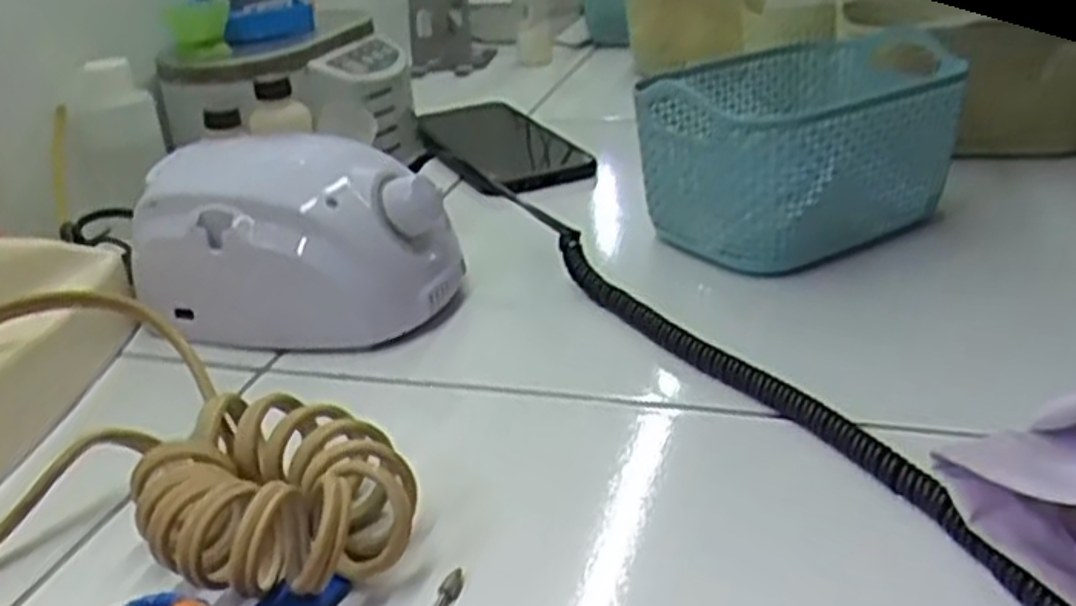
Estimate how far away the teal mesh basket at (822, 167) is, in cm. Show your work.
Endpoints: (642, 182), (961, 110)
Actual size: about 17.9 cm
Apparent size = sqrt((961 - 642)^2 + (182 - 110)^2) = 327 px
Focal length: about 1000 px
Distance from the camera = focal length * actual size / apparent size = 1000 * 17.9 / 327 = 54.7 cm
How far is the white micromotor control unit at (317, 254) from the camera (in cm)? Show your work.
Endpoints: (131, 241), (459, 241)
Actual size: about 15.7 cm
Apparent size = 459 - 131 = 328 px
Distance from the camera = focal length * actual size / apparent size = 1000 * 15.7 / 328 = 47.9 cm
